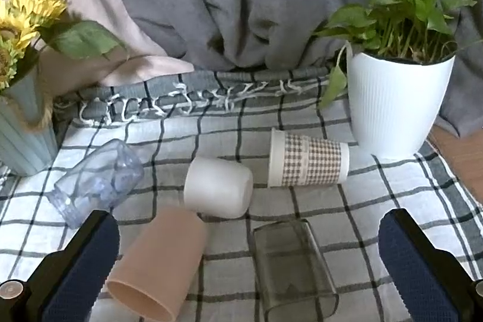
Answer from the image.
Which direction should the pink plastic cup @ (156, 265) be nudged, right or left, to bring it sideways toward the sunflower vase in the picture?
left
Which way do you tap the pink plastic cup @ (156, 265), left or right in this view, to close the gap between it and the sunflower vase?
left
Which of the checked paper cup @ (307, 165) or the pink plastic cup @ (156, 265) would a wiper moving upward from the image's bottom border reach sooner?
the pink plastic cup
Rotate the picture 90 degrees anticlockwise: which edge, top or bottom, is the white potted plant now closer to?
top
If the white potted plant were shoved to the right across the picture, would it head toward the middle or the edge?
the edge
